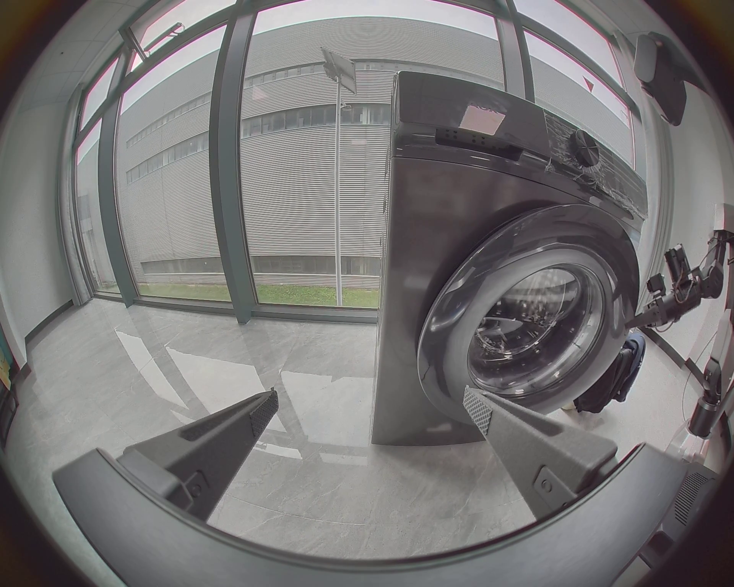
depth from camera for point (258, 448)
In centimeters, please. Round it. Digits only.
48
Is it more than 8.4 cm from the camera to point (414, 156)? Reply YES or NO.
YES
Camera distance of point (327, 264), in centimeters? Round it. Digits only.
107
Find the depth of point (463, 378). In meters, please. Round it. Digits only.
0.34
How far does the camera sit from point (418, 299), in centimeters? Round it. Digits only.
29
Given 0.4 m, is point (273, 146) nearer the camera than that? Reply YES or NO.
NO
